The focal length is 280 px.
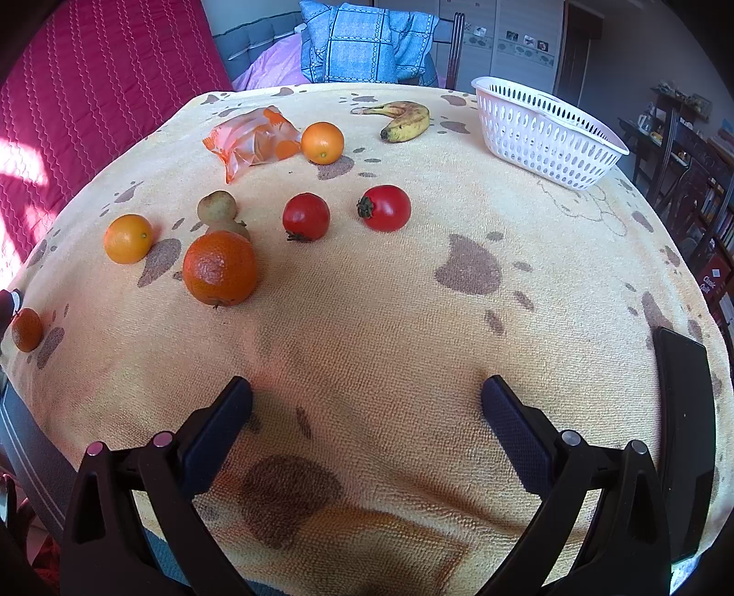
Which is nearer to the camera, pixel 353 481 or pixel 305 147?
pixel 353 481

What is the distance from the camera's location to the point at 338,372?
0.118m

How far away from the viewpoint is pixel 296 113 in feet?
1.060

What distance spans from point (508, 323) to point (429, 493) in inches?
3.51

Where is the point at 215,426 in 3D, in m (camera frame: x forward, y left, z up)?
(0.075, 0.048, -0.040)

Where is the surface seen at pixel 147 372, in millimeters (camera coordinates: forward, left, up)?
(115, 115, -38)

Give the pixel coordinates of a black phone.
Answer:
(686, 404)

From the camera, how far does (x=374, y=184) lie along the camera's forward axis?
20.3 cm

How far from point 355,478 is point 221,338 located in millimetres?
91

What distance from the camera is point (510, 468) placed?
0.089m

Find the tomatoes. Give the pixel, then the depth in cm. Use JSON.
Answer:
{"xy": [306, 217], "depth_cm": 14.9}

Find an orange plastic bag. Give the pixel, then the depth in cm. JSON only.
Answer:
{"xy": [253, 140], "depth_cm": 20.3}

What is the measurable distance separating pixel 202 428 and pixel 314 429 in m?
0.046

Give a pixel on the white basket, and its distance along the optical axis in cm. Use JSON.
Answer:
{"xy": [546, 133], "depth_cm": 16.6}

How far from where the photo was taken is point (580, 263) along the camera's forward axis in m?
0.154

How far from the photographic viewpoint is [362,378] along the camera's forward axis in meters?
0.116

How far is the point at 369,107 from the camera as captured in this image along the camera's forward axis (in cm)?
30.2

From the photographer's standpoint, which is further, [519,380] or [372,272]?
[372,272]

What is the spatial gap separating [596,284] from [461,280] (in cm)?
10.4

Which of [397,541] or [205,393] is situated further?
[205,393]

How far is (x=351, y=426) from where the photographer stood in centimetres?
10.4
